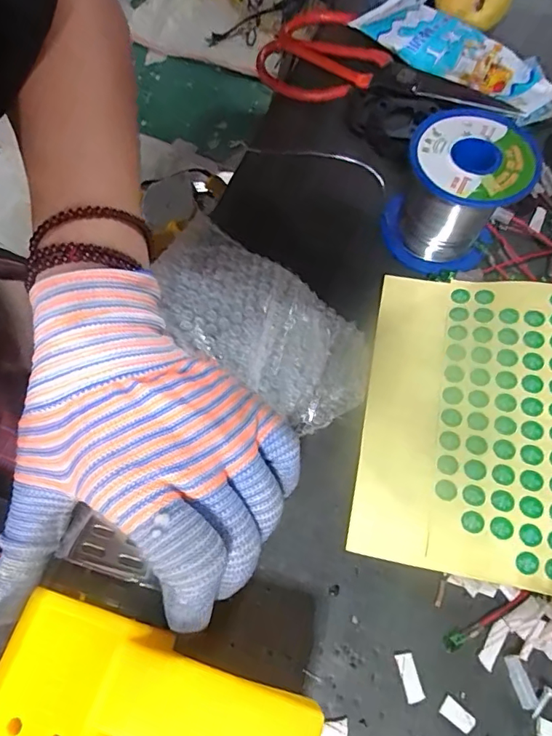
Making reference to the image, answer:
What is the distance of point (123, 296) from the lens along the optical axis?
202 mm

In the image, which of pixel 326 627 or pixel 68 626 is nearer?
pixel 68 626

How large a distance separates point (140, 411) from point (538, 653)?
7.90 inches

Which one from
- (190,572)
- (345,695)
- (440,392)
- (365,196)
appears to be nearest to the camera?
(190,572)

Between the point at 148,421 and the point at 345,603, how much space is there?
0.125m

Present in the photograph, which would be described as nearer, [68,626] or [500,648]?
[68,626]

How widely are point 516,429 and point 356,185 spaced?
6.93 inches

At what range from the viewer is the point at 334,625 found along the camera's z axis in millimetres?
214

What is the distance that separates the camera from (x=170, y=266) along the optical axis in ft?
0.873

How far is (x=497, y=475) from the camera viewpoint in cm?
23.0

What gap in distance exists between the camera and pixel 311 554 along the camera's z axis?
0.225 m

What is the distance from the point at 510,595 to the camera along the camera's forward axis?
0.737 feet

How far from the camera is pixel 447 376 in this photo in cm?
25.5

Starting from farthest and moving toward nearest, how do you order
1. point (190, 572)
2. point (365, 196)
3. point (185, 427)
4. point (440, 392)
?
point (365, 196), point (440, 392), point (185, 427), point (190, 572)

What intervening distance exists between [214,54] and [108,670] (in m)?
1.888

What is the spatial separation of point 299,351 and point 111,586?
0.135 meters

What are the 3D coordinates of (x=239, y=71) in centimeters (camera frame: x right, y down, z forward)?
(-12.3, -98.5, 155.5)

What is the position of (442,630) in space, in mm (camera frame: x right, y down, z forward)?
(73, 116, 216)

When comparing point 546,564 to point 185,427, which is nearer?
point 185,427

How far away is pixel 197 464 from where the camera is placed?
6.84 inches

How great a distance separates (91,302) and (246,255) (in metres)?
0.110

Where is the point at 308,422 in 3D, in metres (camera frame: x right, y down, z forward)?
(0.015, 0.026, 0.234)

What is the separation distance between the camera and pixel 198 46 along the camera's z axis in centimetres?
165.2
